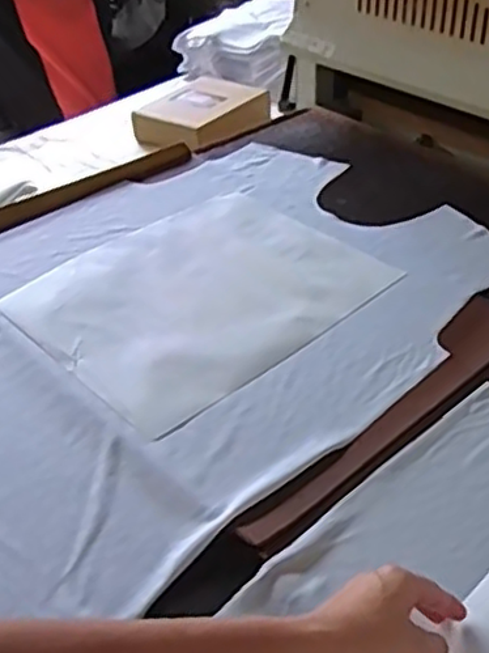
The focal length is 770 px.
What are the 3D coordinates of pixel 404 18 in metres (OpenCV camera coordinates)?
(0.248, -0.476, 1.160)

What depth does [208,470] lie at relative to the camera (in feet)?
2.209

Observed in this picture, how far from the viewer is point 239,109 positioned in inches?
68.29

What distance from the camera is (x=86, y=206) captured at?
1.048 meters

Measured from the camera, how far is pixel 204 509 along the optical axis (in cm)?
64.1

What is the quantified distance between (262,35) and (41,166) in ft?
2.342

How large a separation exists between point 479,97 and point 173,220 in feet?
1.632

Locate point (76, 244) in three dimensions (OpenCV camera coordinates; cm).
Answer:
(-21.1, -10.4, 97.5)

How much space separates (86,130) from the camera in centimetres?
189.0

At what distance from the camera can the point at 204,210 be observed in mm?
1033

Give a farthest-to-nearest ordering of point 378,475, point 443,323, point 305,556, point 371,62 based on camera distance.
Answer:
point 371,62
point 443,323
point 378,475
point 305,556

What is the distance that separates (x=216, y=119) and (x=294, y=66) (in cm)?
39.3

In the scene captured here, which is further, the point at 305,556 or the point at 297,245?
the point at 297,245

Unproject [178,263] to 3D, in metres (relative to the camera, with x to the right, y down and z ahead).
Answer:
(-0.079, -0.076, 0.923)

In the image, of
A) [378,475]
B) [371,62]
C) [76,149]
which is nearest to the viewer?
[378,475]

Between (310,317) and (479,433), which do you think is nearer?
(479,433)

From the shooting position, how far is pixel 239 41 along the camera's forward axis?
2035 mm

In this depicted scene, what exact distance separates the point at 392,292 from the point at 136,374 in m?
0.310

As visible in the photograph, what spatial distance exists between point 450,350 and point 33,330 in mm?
441

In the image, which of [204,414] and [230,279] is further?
[230,279]

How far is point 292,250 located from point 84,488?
41.7 centimetres

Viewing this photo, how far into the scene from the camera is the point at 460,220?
1.002 meters

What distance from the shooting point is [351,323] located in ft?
2.747
